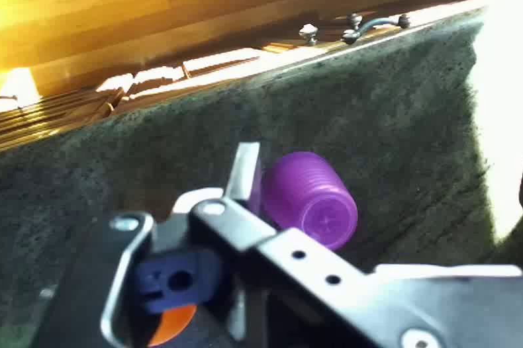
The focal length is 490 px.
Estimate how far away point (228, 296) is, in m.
0.115
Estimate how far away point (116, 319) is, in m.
0.084
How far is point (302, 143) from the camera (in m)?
0.465
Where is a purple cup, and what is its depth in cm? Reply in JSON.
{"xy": [309, 203], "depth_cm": 38.8}
